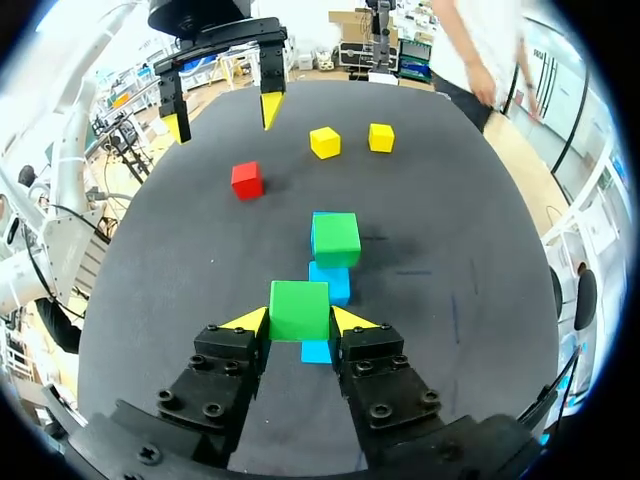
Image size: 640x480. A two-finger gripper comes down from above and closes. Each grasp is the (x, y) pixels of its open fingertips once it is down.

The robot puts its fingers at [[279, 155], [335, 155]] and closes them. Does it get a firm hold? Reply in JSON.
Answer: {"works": false, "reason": "slips"}

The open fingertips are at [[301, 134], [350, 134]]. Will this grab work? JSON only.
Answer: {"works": false, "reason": "misses"}

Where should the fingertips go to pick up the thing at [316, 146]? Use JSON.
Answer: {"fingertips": [[307, 152], [342, 142]]}

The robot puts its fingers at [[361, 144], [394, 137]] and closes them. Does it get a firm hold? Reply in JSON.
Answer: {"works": true}

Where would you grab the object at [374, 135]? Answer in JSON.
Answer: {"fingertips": [[362, 140], [397, 143]]}

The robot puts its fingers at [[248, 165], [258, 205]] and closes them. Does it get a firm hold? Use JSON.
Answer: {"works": true}

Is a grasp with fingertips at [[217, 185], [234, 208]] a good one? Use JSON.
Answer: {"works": false, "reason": "slips"}

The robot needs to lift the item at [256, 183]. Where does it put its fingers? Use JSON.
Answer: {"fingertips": [[229, 189], [271, 179]]}

